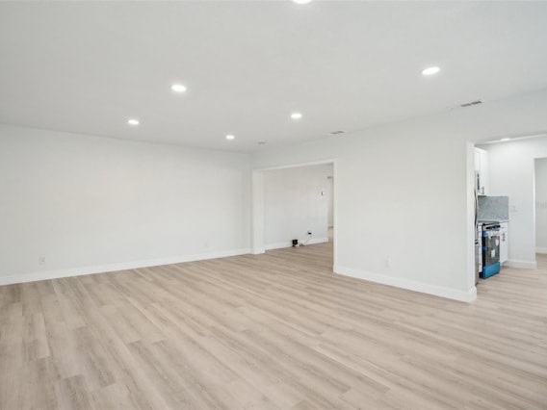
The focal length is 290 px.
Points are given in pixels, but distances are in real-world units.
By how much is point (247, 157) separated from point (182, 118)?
3.37m

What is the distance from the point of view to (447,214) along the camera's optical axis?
412 centimetres

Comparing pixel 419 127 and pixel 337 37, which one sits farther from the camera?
pixel 419 127

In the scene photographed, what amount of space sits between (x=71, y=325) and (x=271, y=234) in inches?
223

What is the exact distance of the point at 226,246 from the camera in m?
7.16

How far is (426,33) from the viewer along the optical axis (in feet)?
7.08

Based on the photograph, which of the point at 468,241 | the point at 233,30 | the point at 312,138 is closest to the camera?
the point at 233,30

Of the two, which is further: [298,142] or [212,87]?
[298,142]

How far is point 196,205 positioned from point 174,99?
351 centimetres

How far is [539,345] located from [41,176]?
695cm

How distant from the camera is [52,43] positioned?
2.17 meters

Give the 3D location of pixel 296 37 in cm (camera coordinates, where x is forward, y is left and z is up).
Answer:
(217, -16, 125)

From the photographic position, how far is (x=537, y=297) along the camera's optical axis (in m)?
4.11

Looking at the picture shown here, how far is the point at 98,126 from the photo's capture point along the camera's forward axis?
4.64 m

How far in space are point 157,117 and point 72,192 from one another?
7.71 feet

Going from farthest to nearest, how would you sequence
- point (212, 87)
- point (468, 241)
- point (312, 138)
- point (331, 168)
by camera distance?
1. point (331, 168)
2. point (312, 138)
3. point (468, 241)
4. point (212, 87)

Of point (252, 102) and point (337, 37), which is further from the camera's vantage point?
point (252, 102)

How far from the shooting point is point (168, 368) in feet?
7.51

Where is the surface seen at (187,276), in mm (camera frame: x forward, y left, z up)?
(5142, 1555, -1288)

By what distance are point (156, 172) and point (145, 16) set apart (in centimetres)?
450

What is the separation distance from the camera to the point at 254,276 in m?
5.20

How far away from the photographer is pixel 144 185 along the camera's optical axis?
5882 mm

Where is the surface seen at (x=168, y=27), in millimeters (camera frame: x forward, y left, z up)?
(2006, 743, 1248)
